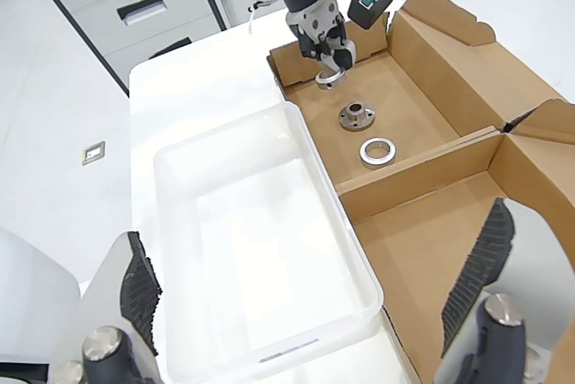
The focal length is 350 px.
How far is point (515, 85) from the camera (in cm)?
60.6
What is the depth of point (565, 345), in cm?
32.9
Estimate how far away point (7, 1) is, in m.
3.27
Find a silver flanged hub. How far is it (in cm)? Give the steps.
Pixel: (357, 115)
Edges: (338, 116), (374, 116)
Size in pixels = 374 - 338 = 36 px
Real size ≈ 5.6 cm
Depth = focal length × real size / size in pixels = 350 × 5.6 / 36 = 54.4 cm
